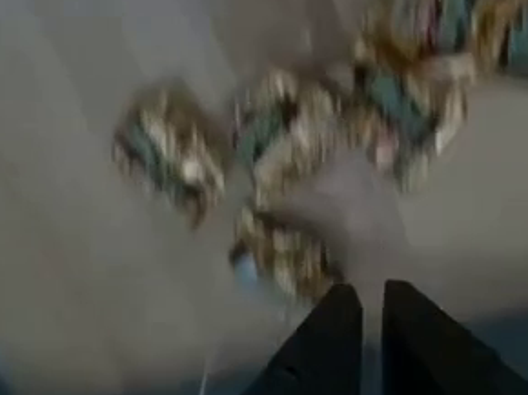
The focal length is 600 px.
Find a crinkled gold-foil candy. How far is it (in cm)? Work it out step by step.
Position in the image: (170, 151)
Edges: (147, 189), (203, 115)
Size in pixels = √((203 - 147)² + (189 - 115)²) = 93 px
Physical size ≈ 3.1 cm
Depth = focal length · physical size / size in pixels = 600 · 3.1 / 93 = 20.0 cm
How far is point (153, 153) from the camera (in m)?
0.189
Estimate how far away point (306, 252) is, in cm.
20.5
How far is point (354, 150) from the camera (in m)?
0.201
